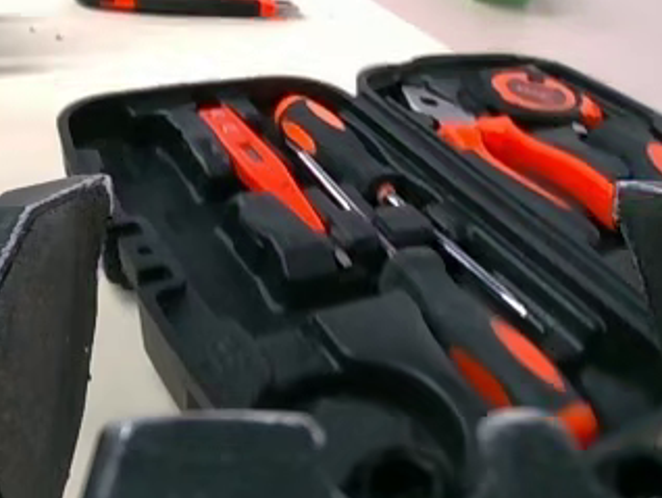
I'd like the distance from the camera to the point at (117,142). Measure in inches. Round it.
14 inches
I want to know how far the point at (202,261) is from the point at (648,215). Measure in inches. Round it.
9 inches
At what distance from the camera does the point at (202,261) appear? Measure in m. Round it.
0.30 metres
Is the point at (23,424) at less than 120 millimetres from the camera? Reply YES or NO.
YES
